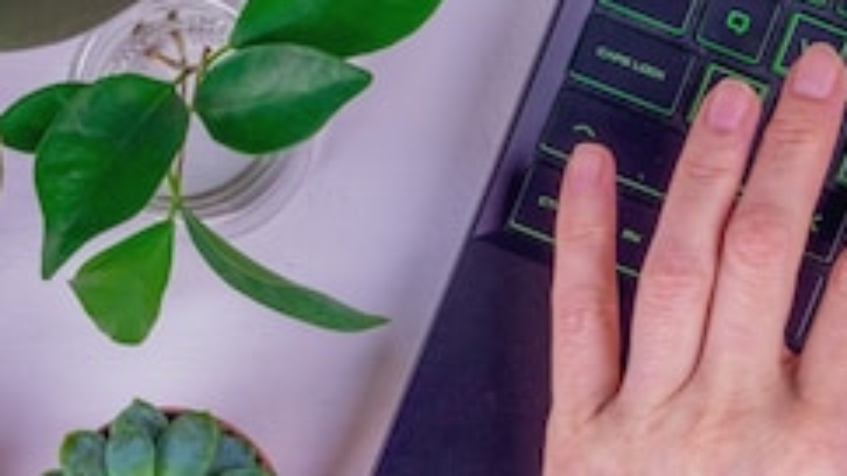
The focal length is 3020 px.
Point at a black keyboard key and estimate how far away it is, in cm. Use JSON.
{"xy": [617, 134], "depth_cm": 77.8}
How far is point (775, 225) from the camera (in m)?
0.762
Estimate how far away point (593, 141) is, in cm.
77.6
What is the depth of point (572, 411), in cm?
79.0
